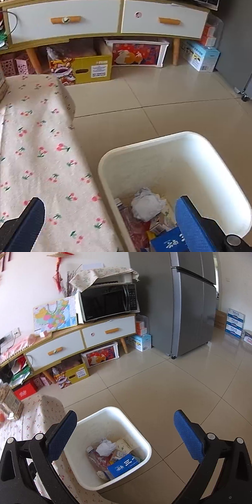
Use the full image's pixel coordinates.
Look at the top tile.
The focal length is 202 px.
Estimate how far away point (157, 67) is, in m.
1.045
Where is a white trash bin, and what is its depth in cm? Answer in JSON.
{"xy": [201, 177], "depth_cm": 38.9}
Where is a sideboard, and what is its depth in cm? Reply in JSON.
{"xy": [101, 19], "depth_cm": 74.5}
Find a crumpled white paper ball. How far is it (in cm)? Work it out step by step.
Position in the image: (146, 203)
Edge pixels: (138, 219), (155, 193)
Apparent span = √((155 - 138)² + (219 - 193)²) = 31 px
True span ≈ 6.9 cm
Distance = focal length × true span / apparent span = 202 × 6.9 / 31 = 45.0 cm
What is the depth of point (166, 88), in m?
0.929
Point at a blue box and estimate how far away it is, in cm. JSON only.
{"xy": [168, 247], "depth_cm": 36.1}
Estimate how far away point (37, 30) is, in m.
0.698
